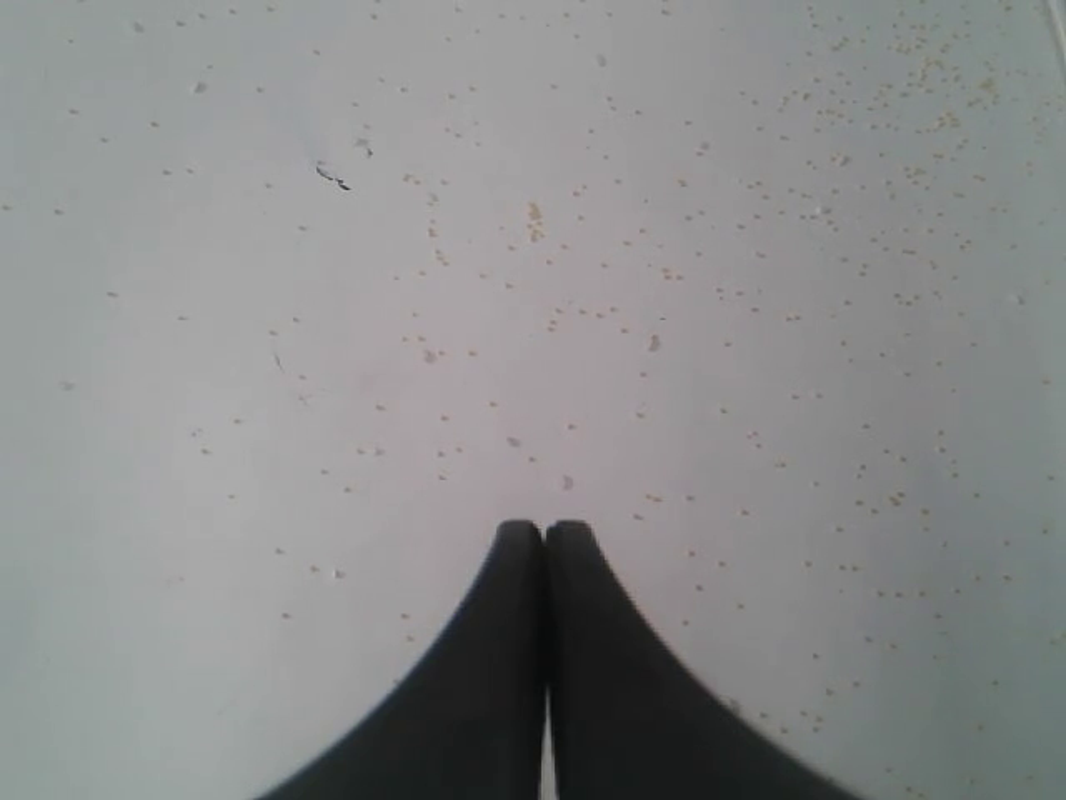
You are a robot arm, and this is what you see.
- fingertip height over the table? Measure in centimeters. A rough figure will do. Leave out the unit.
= 16
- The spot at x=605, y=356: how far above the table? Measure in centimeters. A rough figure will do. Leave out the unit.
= 0
